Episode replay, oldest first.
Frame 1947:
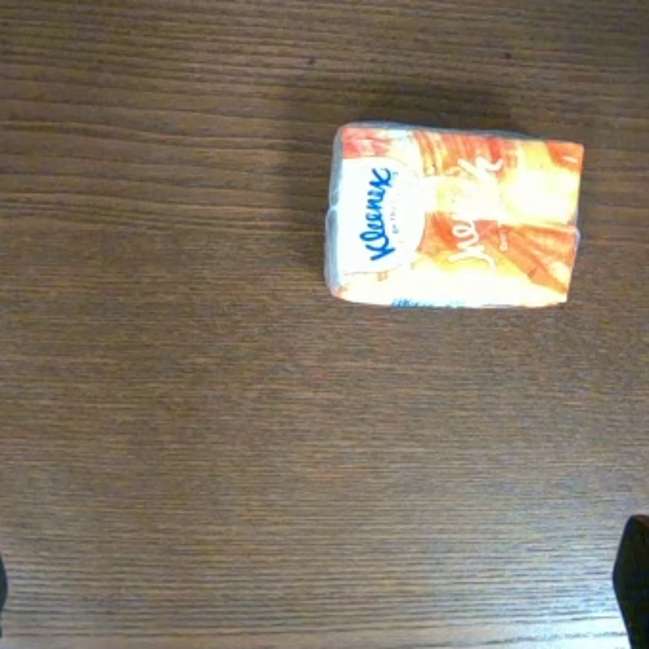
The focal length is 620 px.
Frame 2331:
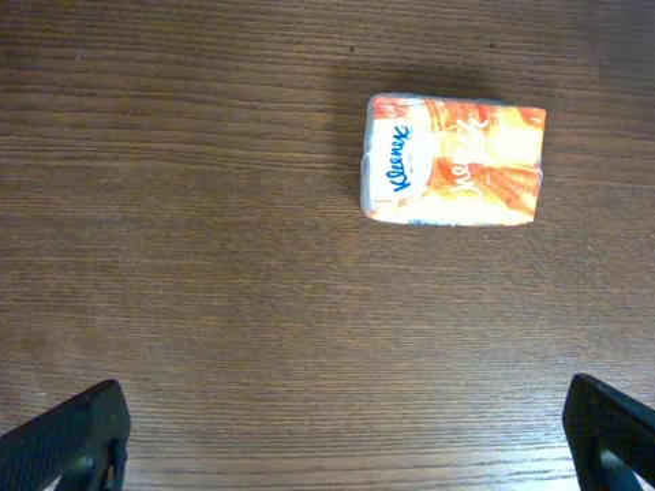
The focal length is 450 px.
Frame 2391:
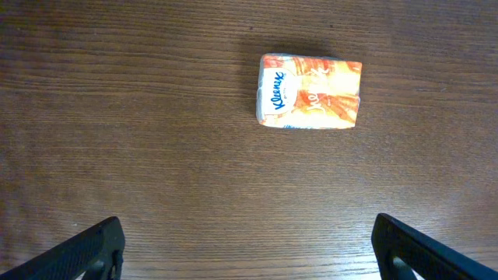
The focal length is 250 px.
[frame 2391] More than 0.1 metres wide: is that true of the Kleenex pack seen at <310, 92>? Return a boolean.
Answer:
False
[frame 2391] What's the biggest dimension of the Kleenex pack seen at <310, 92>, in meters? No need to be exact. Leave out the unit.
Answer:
0.08
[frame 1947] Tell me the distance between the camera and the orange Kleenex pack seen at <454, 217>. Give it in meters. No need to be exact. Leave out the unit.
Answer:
0.19
